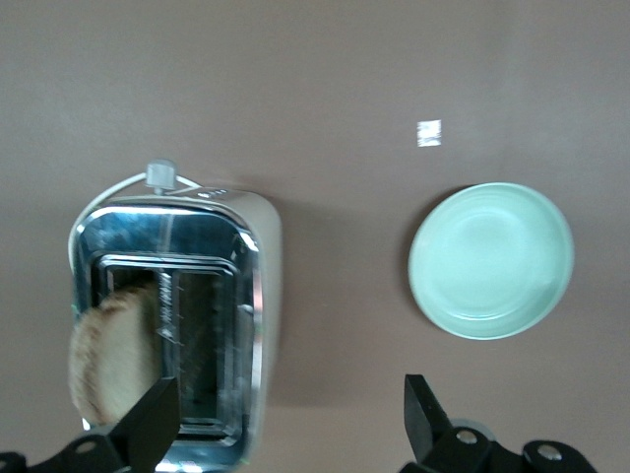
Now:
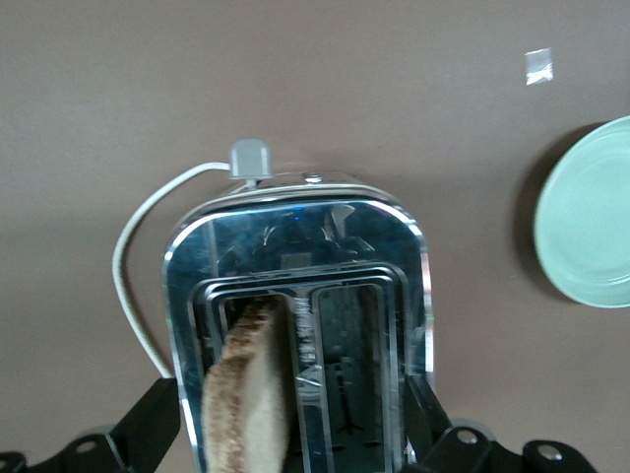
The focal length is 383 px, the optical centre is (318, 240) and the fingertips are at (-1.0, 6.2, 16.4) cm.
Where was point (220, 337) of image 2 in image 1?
[105, 293]
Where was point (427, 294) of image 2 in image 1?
[256, 287]
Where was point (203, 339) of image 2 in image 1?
[96, 294]
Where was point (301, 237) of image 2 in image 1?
[168, 233]
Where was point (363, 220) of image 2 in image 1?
[213, 228]
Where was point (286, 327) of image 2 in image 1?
[155, 294]
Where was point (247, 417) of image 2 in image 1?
[106, 348]
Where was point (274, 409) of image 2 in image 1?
[142, 355]
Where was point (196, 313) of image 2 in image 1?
[93, 274]
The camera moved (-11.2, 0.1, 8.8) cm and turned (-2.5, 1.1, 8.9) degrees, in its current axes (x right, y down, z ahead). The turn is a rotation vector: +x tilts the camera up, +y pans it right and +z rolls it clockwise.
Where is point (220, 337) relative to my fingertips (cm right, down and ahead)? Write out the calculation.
Same point in image 1: (105, 293)
Lens distortion: small
With the camera's turn undone = (105, 293) rotated by (2.5, -1.1, -8.9) degrees = (106, 310)
Parallax in x = 106 - 220 = -114 px
Pixels from centre = 106 - 318 = -212 px
Depth = (focal length * move right - pixels from centre * move ahead) / parallax = (383 * (-11.2) - (-212) * 8.8) / (-114) = (-4289.6 - (-1865.6)) / (-114) = -2424 / (-114) = 21.3 cm
Right of the camera = (x - centre x) * depth / focal length = (220 - 318) * 21.3 / 383 = -5.5 cm
Down from the camera = (y - centre y) * depth / focal length = (337 - 240) * 21.3 / 383 = 5.4 cm
From the fingertips = (right, down, depth) - fingertips = (-5.5, 5.4, 21.3) - (-1.0, 6.2, 16.4) = (-4.5, -0.8, 4.9) cm
If I closed now, would that point be between the fingertips? no
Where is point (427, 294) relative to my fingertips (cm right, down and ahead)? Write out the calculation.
Same point in image 1: (256, 287)
Lens distortion: small
With the camera's turn undone = (256, 287) rotated by (2.5, -1.1, -8.9) degrees = (256, 280)
Parallax in x = 256 - 427 = -171 px
Pixels from centre = 256 - 318 = -62 px
Depth = (focal length * move right - pixels from centre * move ahead) / parallax = (383 * (-11.2) - (-62) * 8.8) / (-171) = (-4289.6 - (-545.6)) / (-171) = -3744 / (-171) = 21.9 cm
Right of the camera = (x - centre x) * depth / focal length = (427 - 318) * 21.9 / 383 = 6.2 cm
Down from the camera = (y - centre y) * depth / focal length = (294 - 240) * 21.9 / 383 = 3.1 cm
From the fingertips = (right, down, depth) - fingertips = (6.2, 3.1, 21.9) - (-1.0, 6.2, 16.4) = (7.2, -3.1, 5.5) cm
If I closed now, would that point be between the fingertips? no
